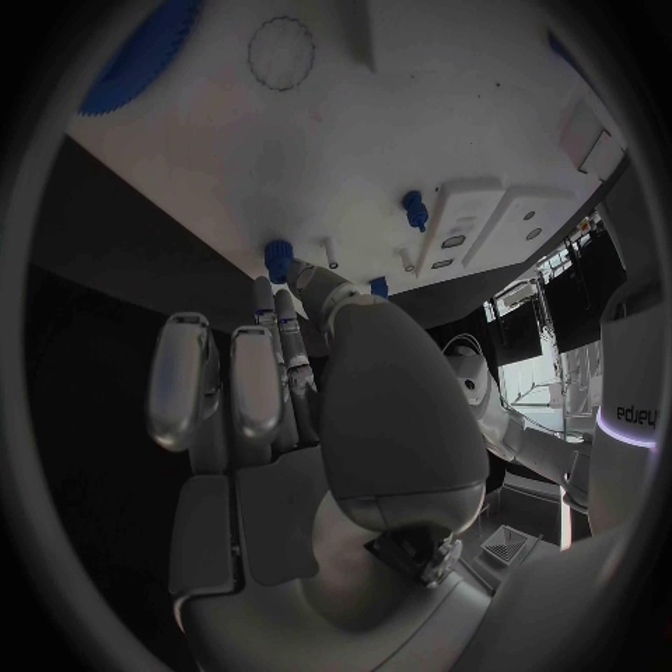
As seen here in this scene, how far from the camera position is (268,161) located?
0.231 feet

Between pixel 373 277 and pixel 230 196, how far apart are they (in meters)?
0.16

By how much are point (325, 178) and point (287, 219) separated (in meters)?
0.03

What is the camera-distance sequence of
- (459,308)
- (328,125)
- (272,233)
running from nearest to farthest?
(328,125), (272,233), (459,308)

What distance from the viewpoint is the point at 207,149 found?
55 mm

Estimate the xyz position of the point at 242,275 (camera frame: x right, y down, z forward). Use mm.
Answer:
(-78, -43, 151)

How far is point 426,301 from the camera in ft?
1.08

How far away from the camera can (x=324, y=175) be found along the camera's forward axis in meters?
0.08

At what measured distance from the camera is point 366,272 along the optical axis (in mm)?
190

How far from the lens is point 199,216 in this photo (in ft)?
0.27

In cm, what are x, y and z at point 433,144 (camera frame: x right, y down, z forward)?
(5.3, -8.0, 7.0)

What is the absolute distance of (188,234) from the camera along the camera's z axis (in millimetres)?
93

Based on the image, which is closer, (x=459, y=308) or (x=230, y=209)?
(x=230, y=209)

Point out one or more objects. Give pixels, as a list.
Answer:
- board (422, 114)

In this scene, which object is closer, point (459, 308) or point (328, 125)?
point (328, 125)

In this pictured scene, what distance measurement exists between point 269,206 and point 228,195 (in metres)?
0.02

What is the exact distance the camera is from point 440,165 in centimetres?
8.2

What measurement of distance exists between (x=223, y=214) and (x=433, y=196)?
13.4cm
